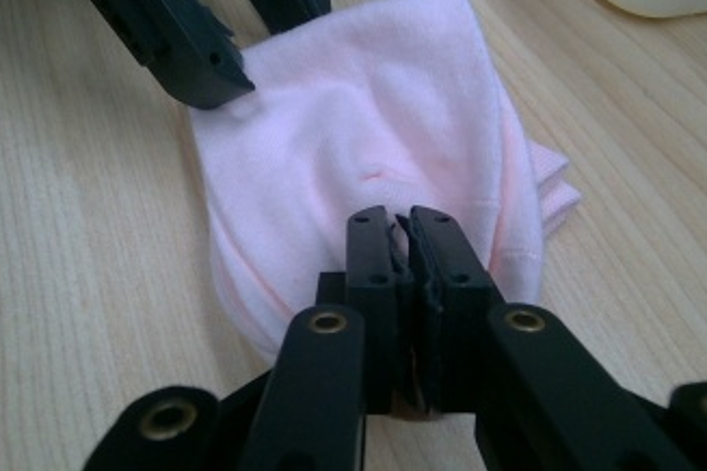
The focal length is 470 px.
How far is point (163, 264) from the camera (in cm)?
11.6
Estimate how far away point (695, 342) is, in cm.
12.4
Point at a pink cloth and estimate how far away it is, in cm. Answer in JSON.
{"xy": [377, 122], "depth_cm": 10.9}
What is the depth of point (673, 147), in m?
0.152
